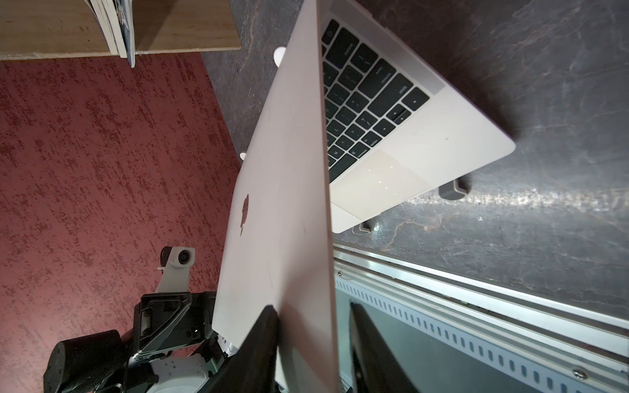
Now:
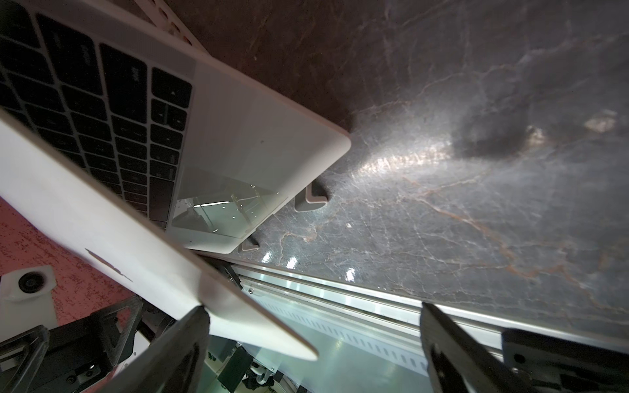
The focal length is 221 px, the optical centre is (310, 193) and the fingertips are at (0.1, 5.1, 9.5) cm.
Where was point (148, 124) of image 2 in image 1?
[381, 118]
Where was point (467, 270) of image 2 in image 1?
[603, 269]
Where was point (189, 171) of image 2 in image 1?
[376, 153]
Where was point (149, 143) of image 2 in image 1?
[369, 130]
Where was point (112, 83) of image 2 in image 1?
[384, 93]
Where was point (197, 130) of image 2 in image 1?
[408, 126]
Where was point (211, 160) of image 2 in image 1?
[399, 147]
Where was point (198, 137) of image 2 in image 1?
[404, 130]
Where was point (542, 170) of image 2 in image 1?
out of view
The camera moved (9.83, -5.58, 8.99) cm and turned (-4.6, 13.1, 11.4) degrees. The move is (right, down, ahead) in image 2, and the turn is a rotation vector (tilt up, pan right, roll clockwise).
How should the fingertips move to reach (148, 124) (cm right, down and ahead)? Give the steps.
Match in image 1: (381, 118)
Lens distortion: small
Corrected for the turn = (381, 118) rotated by (4.6, -13.1, -11.4) degrees = (312, 93)
Disparity in x = 312 − 148 = 164 px
Pixels from centre = 312 − 310 = 2 px
Depth = (focal length × move right − pixels from centre × move ahead) ÷ disparity = (221 × 9.83 − 2 × 8.99) ÷ 164 = (2172.43 − 17.98) ÷ 164 = 2154.45 ÷ 164 = 13.1 cm
Right of the camera ≈ -9.6 cm
Down from the camera ≈ -3.8 cm
From the fingertips = (right, down, depth) − fingertips = (-9.6, -3.8, 13.1) − (0.1, 5.1, 9.5) = (-9.7, -8.9, 3.6) cm
If I closed now, would that point be between the fingertips? no
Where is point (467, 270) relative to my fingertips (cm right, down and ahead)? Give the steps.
Match in image 1: (603, 269)
Lens distortion: small
Corrected for the turn = (603, 269) rotated by (4.6, -13.1, -11.4) degrees = (497, 194)
Disparity in y = 194 − 270 = -76 px
Pixels from centre = 194 − 193 = 1 px
Depth = (focal length × move down − pixels from centre × move ahead) ÷ disparity = (221 × (-5.58) − 1 × 8.99) ÷ (-76) = (-1233.18 − 8.99) ÷ (-76) = -1242.17 ÷ (-76) = 16.3 cm
Right of the camera ≈ 11.6 cm
Down from the camera ≈ 5.3 cm
From the fingertips = (right, down, depth) − fingertips = (11.6, 5.3, 16.3) − (0.1, 5.1, 9.5) = (11.5, 0.2, 6.8) cm
If I closed now, would that point be between the fingertips? no
